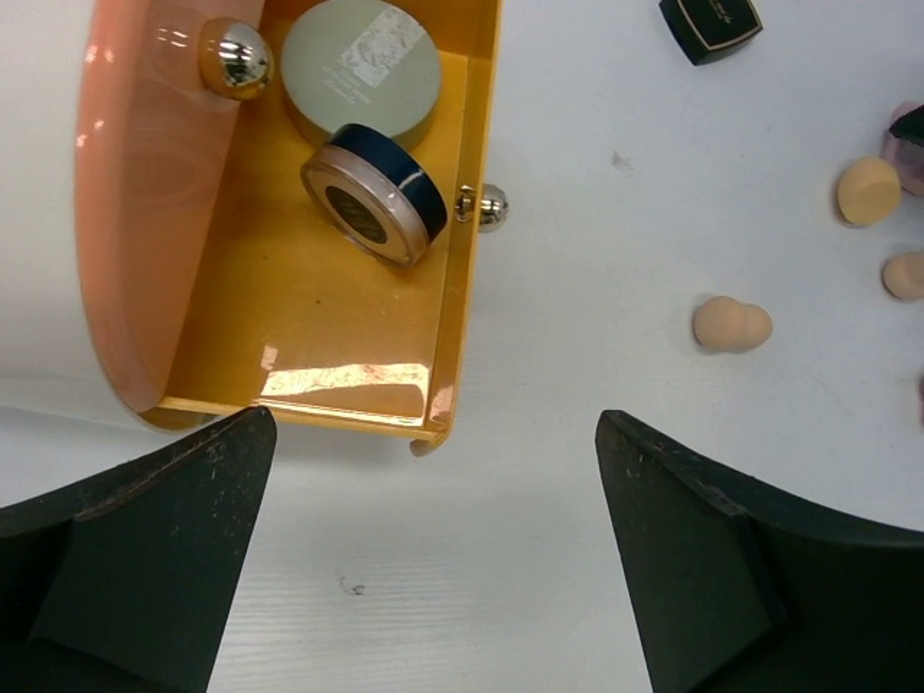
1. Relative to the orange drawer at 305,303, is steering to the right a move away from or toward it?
away from
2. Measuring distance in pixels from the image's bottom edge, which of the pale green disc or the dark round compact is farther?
the pale green disc
